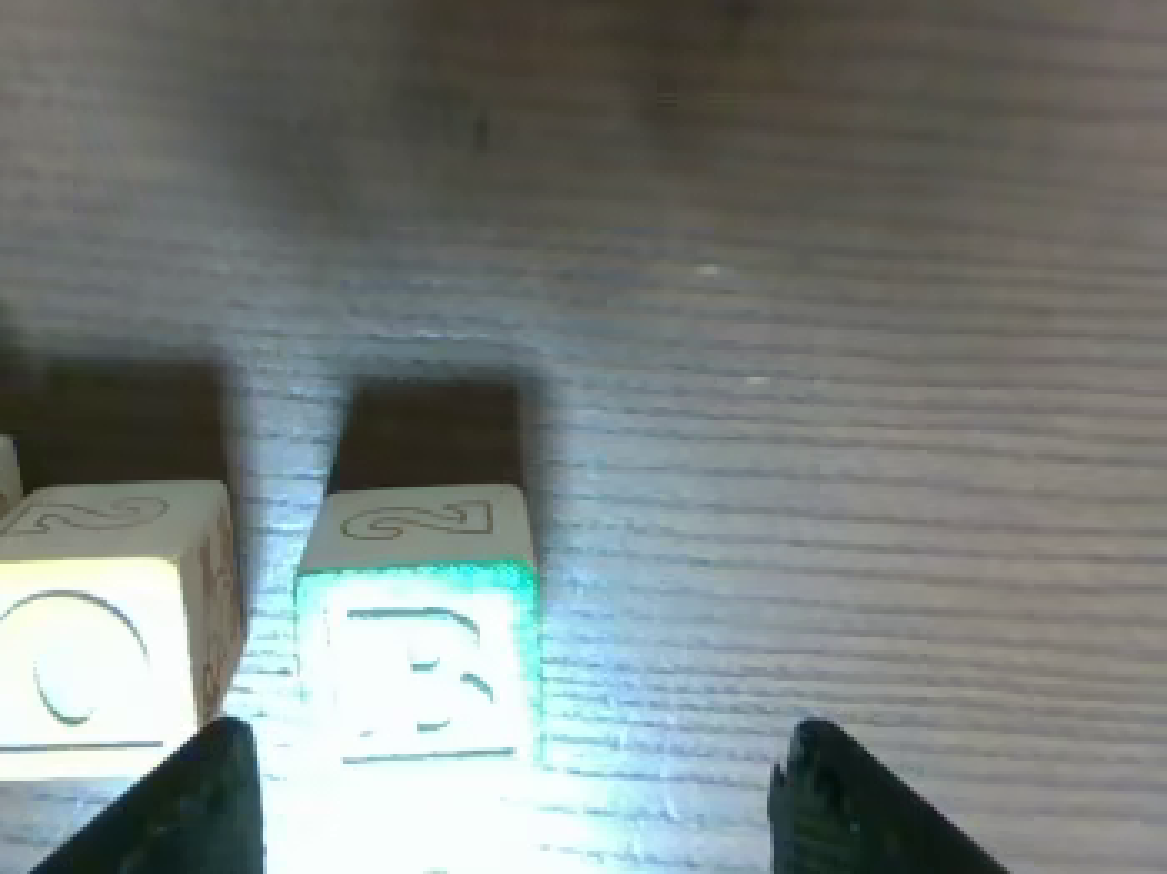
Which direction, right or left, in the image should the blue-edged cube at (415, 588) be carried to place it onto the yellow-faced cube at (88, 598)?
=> left
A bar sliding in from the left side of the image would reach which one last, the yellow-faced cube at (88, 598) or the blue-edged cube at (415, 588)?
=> the blue-edged cube
